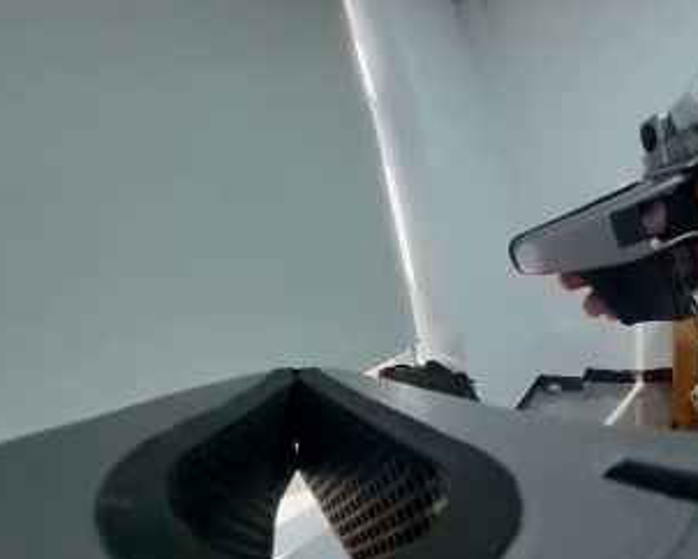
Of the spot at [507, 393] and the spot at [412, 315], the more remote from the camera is the spot at [507, 393].
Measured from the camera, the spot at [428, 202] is 148 cm away.
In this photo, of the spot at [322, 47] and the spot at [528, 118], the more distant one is the spot at [528, 118].
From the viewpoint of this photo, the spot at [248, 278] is 104 cm away.
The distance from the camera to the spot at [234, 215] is 100 cm.
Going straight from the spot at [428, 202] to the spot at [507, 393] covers 120 cm.
